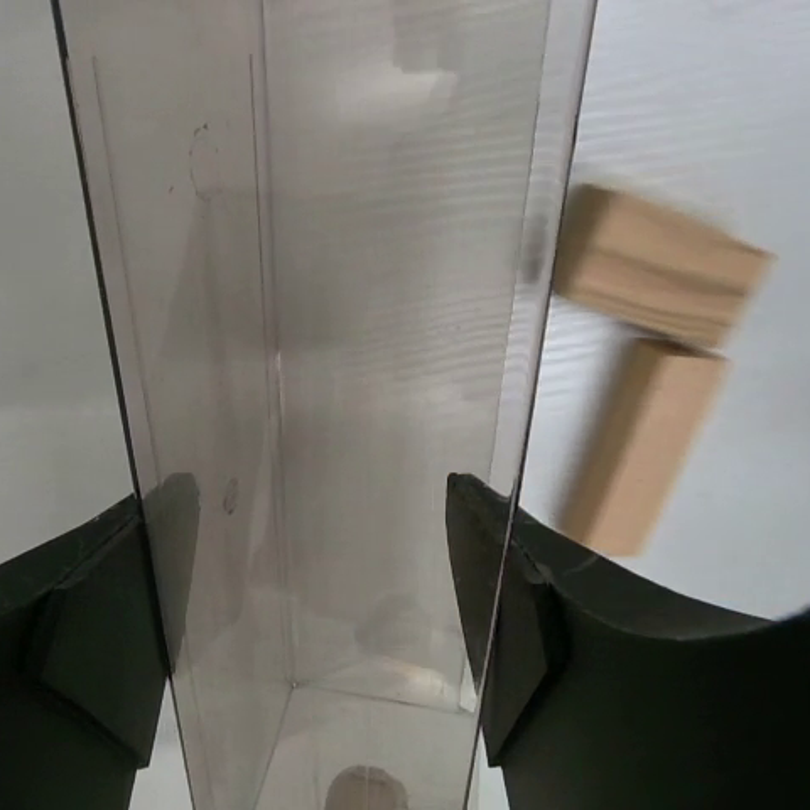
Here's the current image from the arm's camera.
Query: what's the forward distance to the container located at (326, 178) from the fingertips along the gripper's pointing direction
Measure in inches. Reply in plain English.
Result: The axial distance from the jaws to the container located at (326, 178) is 2.3in.
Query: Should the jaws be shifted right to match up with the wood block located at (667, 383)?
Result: yes
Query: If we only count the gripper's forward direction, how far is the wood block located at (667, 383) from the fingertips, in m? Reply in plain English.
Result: The along-axis distance from the fingertips to the wood block located at (667, 383) works out to 0.049m.
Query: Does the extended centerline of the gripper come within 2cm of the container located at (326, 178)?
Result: no
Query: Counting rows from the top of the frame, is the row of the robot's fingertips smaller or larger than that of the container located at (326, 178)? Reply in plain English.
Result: The row number is larger for the robot's fingertips.
